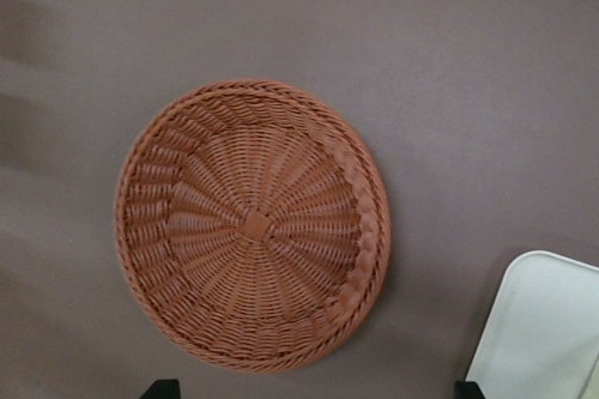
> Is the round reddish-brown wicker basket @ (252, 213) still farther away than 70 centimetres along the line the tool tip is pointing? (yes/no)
No.
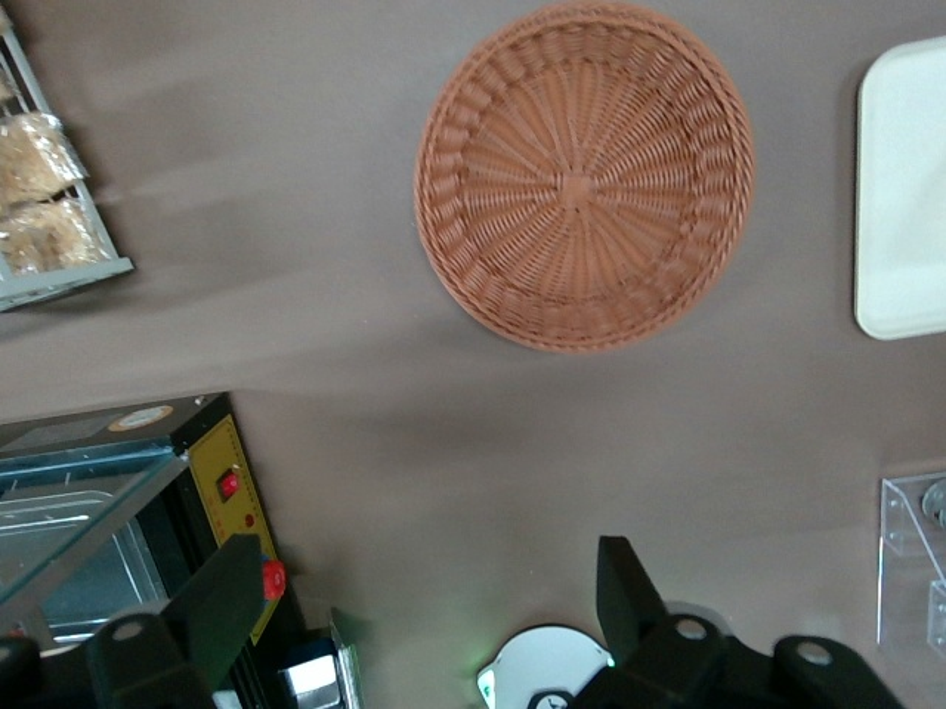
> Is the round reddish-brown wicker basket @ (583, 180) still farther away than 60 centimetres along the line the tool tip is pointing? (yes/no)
No.
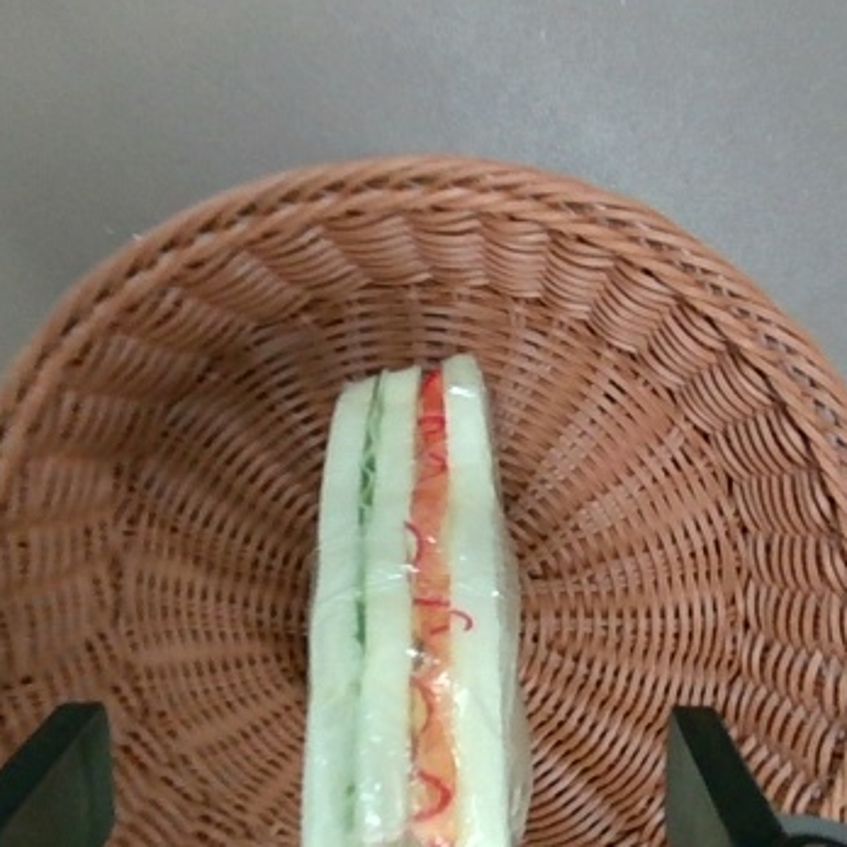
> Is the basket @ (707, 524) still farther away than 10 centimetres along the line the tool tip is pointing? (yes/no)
Yes.
